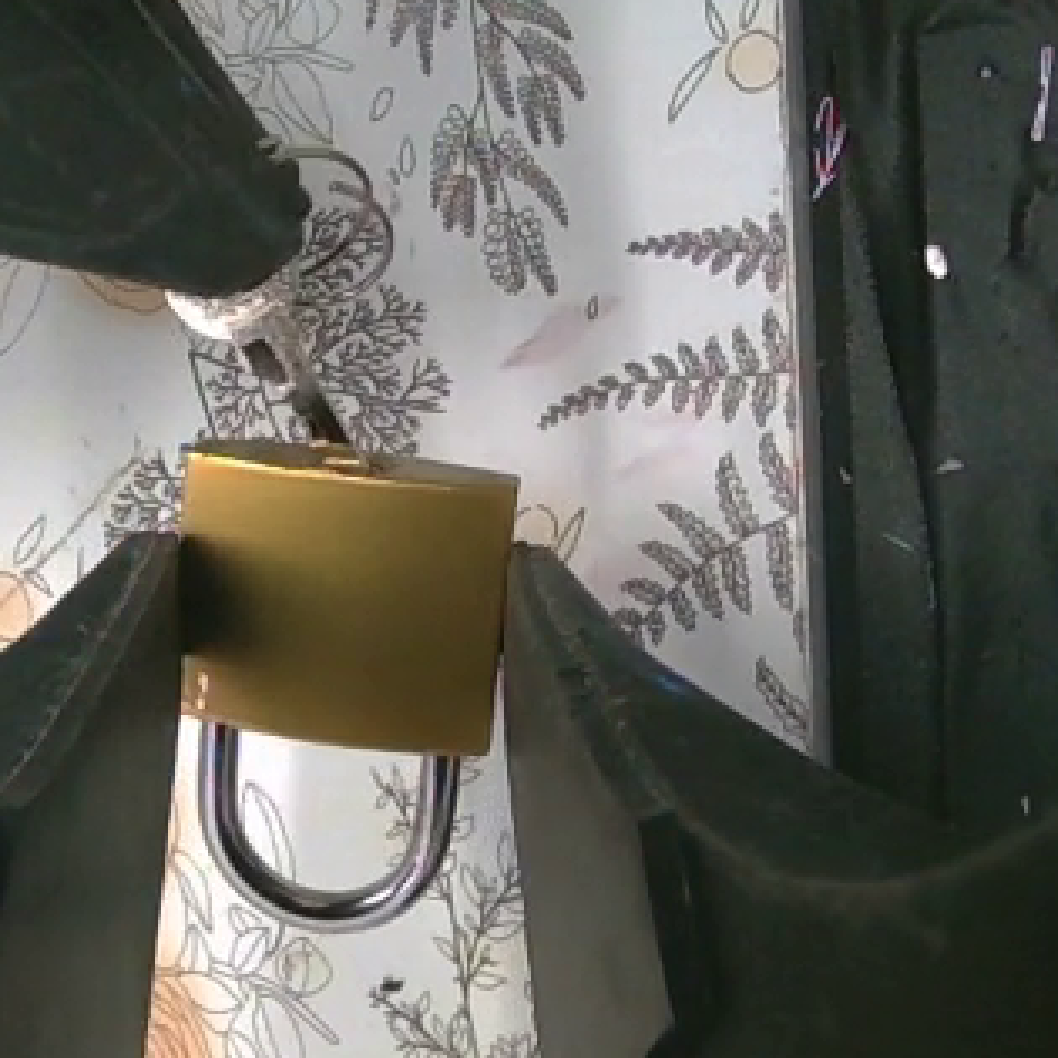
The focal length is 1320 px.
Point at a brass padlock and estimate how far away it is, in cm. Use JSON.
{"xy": [340, 569], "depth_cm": 14.2}
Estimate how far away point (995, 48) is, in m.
0.172
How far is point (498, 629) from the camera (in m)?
0.142
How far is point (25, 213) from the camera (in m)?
0.131
